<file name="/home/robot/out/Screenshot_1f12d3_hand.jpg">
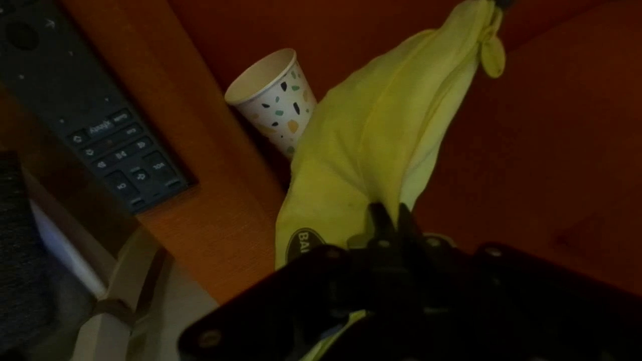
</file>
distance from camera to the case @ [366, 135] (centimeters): 16
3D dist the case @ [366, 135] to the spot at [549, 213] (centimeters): 23
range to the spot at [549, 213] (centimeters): 31
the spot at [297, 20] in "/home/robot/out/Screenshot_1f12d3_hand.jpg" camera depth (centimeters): 42
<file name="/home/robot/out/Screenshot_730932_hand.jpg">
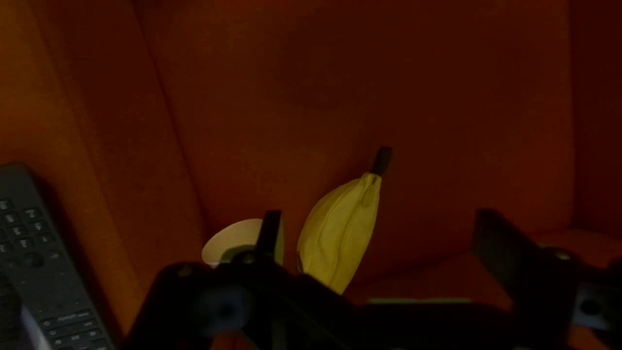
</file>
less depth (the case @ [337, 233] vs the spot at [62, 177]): spot at [62, 177]
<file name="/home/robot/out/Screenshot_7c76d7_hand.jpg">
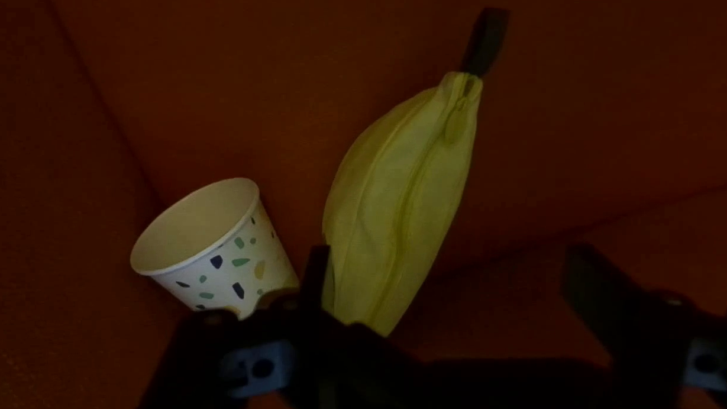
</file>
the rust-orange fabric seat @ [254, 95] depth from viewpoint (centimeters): 30
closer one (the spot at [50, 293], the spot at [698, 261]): spot at [50, 293]
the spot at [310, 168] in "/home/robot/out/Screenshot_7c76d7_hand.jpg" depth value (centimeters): 33
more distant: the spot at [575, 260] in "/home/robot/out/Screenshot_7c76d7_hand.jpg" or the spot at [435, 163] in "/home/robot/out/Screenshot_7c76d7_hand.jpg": spot at [435, 163] in "/home/robot/out/Screenshot_7c76d7_hand.jpg"
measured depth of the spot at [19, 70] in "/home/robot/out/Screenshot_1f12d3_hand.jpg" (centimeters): 18
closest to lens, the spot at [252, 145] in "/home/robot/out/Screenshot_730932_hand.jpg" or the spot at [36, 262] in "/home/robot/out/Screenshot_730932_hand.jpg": spot at [36, 262] in "/home/robot/out/Screenshot_730932_hand.jpg"
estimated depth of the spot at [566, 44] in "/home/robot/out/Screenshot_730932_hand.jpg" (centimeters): 49
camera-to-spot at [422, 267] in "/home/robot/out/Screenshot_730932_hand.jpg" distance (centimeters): 54
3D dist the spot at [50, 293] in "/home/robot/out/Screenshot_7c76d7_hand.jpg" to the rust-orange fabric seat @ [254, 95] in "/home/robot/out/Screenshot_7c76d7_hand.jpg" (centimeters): 17
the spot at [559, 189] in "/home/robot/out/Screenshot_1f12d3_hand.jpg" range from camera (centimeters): 32
